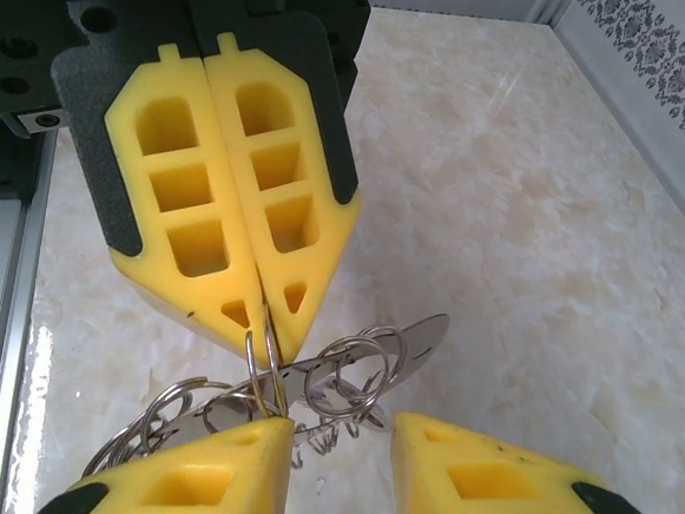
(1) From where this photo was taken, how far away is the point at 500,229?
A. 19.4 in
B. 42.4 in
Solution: A
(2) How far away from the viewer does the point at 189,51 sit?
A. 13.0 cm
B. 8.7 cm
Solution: B
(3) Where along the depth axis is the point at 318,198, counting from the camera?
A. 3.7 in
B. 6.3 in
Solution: A
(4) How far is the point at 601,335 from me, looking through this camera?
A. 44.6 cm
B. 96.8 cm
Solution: A
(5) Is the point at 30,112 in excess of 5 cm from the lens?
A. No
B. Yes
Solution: B
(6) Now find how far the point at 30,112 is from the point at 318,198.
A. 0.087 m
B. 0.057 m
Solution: A
